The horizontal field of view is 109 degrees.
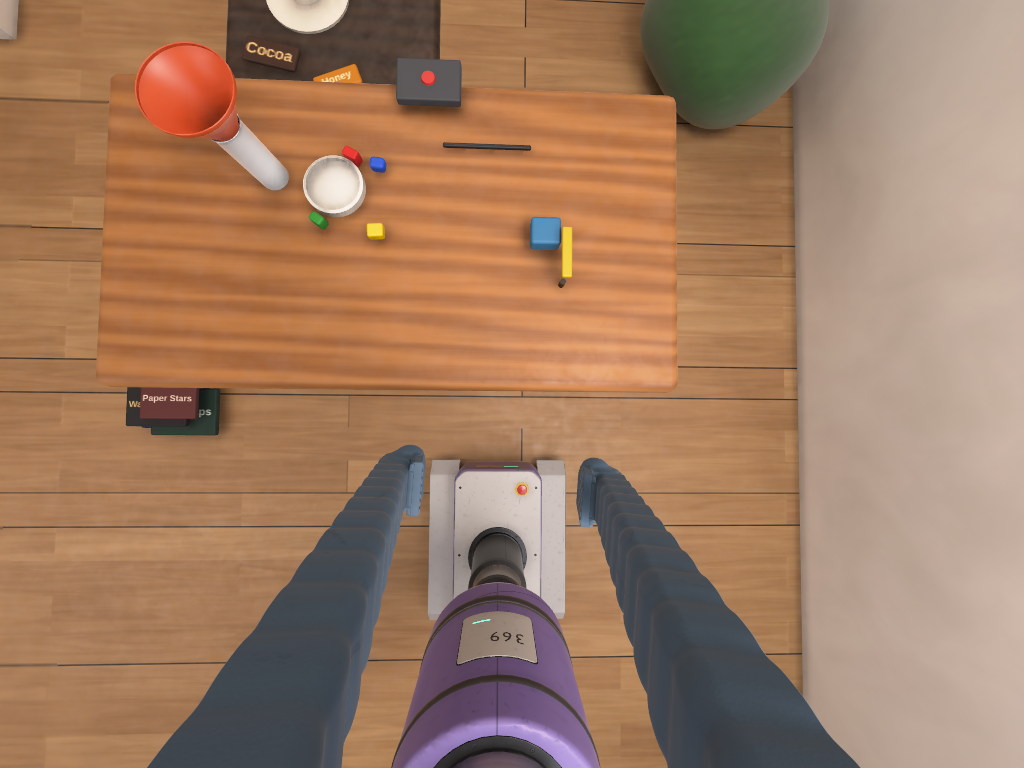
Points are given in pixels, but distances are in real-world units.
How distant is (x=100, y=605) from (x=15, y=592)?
0.319 meters

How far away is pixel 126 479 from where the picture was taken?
4.721 ft

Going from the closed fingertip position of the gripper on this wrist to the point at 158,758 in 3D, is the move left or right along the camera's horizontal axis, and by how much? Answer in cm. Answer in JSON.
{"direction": "left", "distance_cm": 4.0}

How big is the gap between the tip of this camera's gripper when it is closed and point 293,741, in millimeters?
240

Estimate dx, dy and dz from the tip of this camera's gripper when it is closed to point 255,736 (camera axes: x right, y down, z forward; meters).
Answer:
(-0.030, -0.026, -0.238)

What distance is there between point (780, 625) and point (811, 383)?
0.997 m

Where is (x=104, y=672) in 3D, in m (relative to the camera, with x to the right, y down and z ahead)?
(-1.557, 1.103, 1.412)

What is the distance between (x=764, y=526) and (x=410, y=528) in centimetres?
144.8

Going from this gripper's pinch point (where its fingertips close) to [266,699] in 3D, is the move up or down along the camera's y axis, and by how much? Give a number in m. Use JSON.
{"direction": "up", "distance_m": 0.025}

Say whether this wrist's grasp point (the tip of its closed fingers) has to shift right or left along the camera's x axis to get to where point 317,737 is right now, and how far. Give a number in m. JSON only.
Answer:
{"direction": "left", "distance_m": 0.023}

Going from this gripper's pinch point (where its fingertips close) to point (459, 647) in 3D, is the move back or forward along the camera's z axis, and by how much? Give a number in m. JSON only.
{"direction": "forward", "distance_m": 0.303}

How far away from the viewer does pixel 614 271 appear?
716 mm

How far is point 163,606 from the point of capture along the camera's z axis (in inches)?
56.21

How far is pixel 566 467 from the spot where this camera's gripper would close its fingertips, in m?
1.260

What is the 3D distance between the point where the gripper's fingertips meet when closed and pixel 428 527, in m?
1.322

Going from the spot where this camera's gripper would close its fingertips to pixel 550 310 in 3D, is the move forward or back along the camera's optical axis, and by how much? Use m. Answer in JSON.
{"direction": "forward", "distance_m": 0.416}

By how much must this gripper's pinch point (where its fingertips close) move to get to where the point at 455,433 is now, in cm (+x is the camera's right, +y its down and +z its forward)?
(-22.0, 12.2, 119.9)

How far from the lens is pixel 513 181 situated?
715 mm

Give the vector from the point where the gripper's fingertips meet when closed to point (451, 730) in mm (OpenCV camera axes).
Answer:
(-65, 342, 155)

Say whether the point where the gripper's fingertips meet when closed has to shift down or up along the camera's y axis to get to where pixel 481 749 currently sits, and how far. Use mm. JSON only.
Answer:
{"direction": "down", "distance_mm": 361}
